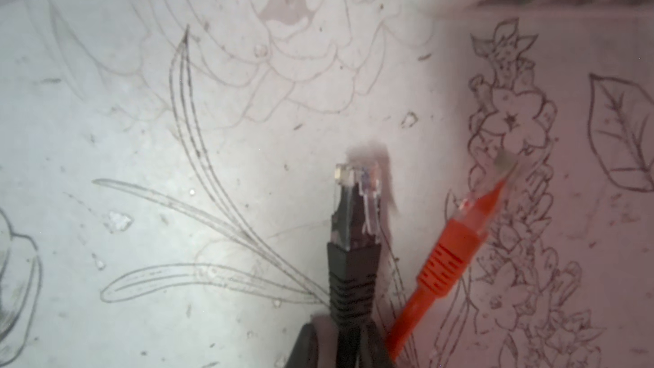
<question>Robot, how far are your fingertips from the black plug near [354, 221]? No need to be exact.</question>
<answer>0.04 m</answer>
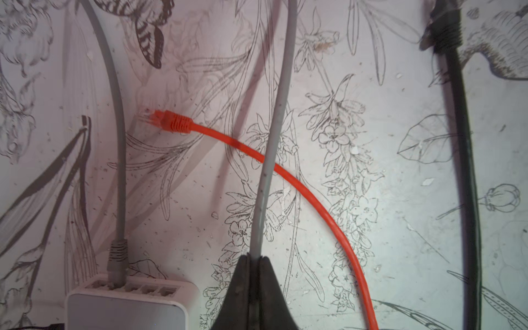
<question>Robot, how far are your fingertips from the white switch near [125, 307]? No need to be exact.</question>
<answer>0.12 m</answer>
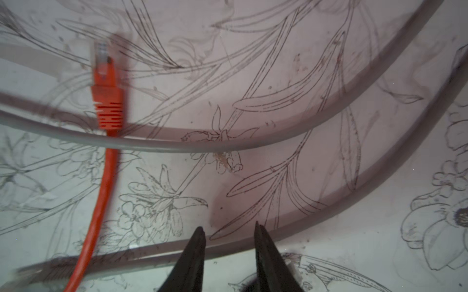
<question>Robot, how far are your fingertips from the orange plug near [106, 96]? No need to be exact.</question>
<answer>0.10 m</answer>
